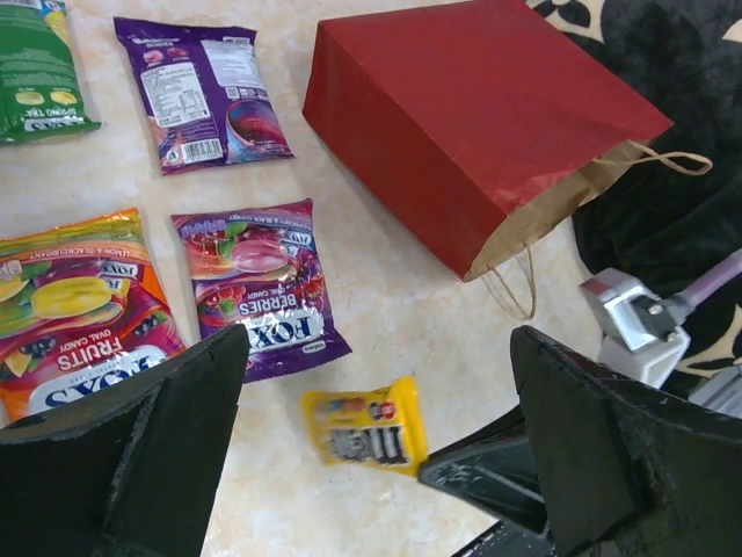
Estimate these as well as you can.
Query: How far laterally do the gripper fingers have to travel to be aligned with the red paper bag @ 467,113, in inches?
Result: Roughly 3.1 inches to the right.
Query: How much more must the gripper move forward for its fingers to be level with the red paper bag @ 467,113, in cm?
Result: Close to 30.1 centimeters.
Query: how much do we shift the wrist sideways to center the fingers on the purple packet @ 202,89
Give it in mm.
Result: 174 millimeters to the left.
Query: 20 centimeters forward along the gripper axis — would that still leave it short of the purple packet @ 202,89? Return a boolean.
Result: true
